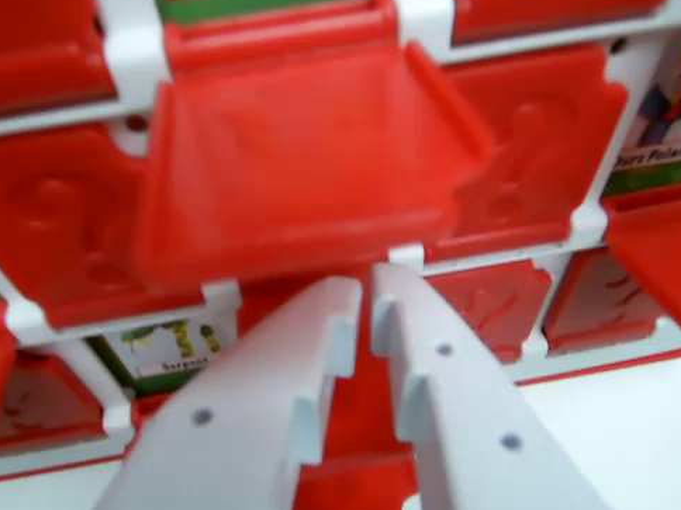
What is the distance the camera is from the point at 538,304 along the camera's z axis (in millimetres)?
101

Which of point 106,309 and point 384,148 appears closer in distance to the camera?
point 384,148

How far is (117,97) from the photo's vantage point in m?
0.053

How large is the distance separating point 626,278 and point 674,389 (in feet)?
0.194

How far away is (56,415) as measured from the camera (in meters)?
0.101

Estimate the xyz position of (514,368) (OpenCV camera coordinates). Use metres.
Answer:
(0.041, 0.027, 0.120)

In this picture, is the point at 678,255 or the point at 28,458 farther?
the point at 28,458

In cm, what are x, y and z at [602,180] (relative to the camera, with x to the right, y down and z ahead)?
(4.2, -1.2, 8.1)

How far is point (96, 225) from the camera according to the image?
0.066m

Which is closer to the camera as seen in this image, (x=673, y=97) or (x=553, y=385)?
(x=673, y=97)

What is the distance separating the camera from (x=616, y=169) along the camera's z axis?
0.290ft

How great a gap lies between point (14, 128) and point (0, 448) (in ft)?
0.280

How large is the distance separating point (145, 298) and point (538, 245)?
0.067 m

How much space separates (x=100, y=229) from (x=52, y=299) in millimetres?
17

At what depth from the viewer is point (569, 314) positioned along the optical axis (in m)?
0.107

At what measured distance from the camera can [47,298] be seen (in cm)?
7.5

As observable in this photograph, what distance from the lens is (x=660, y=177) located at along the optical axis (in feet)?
0.302
